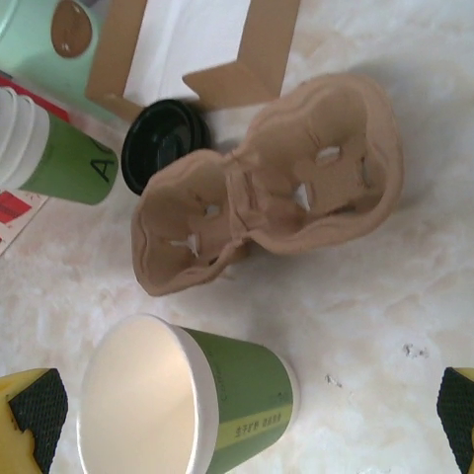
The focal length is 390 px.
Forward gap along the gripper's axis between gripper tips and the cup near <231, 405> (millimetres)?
61

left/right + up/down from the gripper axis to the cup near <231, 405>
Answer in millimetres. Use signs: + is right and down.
(-9, 75)

